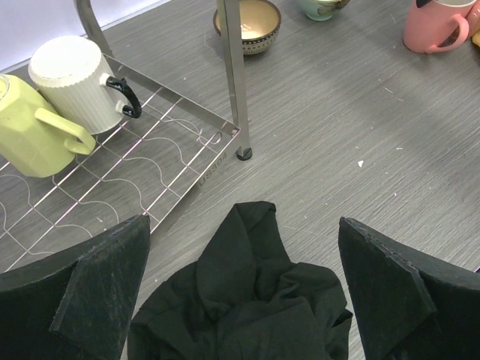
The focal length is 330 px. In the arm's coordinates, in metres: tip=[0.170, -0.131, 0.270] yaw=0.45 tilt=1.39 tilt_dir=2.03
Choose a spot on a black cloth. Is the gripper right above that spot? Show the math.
Black cloth: pixel (247, 305)
Spot straight below the gripper: (254, 302)
Error right in the image ≈ -0.005 m
Error up in the image ≈ -0.010 m
Image right, in the arm's axes = (cos(yaw), sin(yaw)) = (cos(0.45), sin(0.45)) = (0.900, 0.435)
Image up, in the arm's axes = (-sin(yaw), cos(yaw)) = (-0.435, 0.900)
Move = error right × image right + error up × image up = -0.005 × (0.900, 0.435) + (-0.010) × (-0.435, 0.900) = (0.000, -0.011) m
Target = tip + move = (0.170, -0.131) + (0.000, -0.011) = (0.170, -0.142) m
Distance to move = √(0.000² + (-0.011)²) = 0.011 m
Lined up (within 0.02 m)? 0.011 < 0.02, so yes
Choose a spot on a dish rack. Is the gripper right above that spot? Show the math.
Dish rack: pixel (9, 217)
Spot straight below the gripper: (254, 302)
Error right in the image ≈ -0.300 m
Error up in the image ≈ 0.098 m
Image right, in the arm's axes = (cos(yaw), sin(yaw)) = (cos(0.45), sin(0.45)) = (0.900, 0.435)
Image up, in the arm's axes = (-sin(yaw), cos(yaw)) = (-0.435, 0.900)
Move = error right × image right + error up × image up = -0.300 × (0.900, 0.435) + 0.098 × (-0.435, 0.900) = (-0.313, -0.042) m
Target = tip + move = (0.170, -0.131) + (-0.313, -0.042) = (-0.143, -0.173) m
Distance to move = √((-0.313)² + (-0.042)²) = 0.316 m
Lined up (within 0.02 m)? 0.316 ≥ 0.02, so no
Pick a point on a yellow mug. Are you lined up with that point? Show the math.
Yellow mug: pixel (35, 138)
Spot straight below the gripper: (254, 302)
Error right in the image ≈ -0.246 m
Error up in the image ≈ 0.166 m
Image right, in the arm's axes = (cos(yaw), sin(yaw)) = (cos(0.45), sin(0.45)) = (0.900, 0.435)
Image up, in the arm's axes = (-sin(yaw), cos(yaw)) = (-0.435, 0.900)
Move = error right × image right + error up × image up = -0.246 × (0.900, 0.435) + 0.166 × (-0.435, 0.900) = (-0.294, 0.042) m
Target = tip + move = (0.170, -0.131) + (-0.294, 0.042) = (-0.124, -0.089) m
Distance to move = √((-0.294)² + 0.042²) = 0.297 m
Lined up (within 0.02 m)? 0.297 ≥ 0.02, so no
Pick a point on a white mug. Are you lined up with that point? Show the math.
White mug: pixel (88, 95)
Spot straight below the gripper: (254, 302)
Error right in the image ≈ -0.197 m
Error up in the image ≈ 0.225 m
Image right, in the arm's axes = (cos(yaw), sin(yaw)) = (cos(0.45), sin(0.45)) = (0.900, 0.435)
Image up, in the arm's axes = (-sin(yaw), cos(yaw)) = (-0.435, 0.900)
Move = error right × image right + error up × image up = -0.197 × (0.900, 0.435) + 0.225 × (-0.435, 0.900) = (-0.275, 0.117) m
Target = tip + move = (0.170, -0.131) + (-0.275, 0.117) = (-0.105, -0.014) m
Distance to move = √((-0.275)² + 0.117²) = 0.299 m
Lined up (within 0.02 m)? 0.299 ≥ 0.02, so no
